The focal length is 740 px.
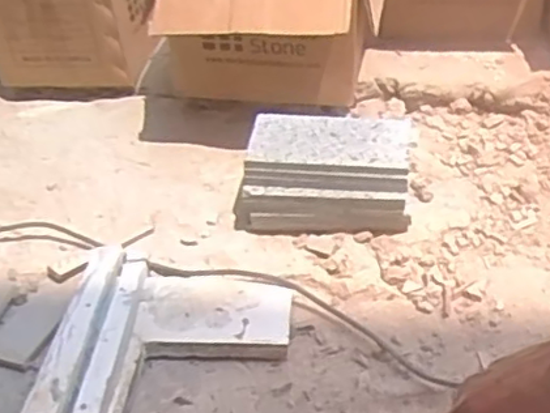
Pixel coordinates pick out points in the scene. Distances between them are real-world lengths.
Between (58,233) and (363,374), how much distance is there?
0.439 meters

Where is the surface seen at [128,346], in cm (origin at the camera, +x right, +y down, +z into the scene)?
(-15.3, 14.7, 79.8)

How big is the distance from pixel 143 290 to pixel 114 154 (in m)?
0.303

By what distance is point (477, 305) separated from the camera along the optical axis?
2.759 ft

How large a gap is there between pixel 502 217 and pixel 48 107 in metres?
0.714

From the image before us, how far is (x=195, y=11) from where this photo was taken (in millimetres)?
937

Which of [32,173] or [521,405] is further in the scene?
[32,173]

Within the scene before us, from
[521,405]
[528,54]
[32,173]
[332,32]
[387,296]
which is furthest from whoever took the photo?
[528,54]

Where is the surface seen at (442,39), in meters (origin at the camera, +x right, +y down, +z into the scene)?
(0.283, -0.282, 1.232)

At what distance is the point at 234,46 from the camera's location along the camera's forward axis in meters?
1.048

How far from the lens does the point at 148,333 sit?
2.654 feet

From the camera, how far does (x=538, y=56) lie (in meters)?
1.157

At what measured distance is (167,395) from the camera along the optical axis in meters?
0.772

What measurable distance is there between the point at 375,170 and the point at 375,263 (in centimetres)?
11.3

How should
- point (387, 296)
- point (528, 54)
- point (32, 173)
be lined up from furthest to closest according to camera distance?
1. point (528, 54)
2. point (32, 173)
3. point (387, 296)

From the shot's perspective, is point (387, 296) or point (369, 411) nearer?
point (369, 411)

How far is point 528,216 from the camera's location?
96.7 centimetres

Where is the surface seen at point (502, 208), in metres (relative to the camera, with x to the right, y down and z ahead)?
(0.305, 0.003, 0.980)

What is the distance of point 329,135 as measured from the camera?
0.929 m

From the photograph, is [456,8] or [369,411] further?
[456,8]

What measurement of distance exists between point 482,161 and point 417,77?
189 millimetres

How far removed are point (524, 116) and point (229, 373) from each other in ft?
2.107

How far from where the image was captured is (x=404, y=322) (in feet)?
2.732
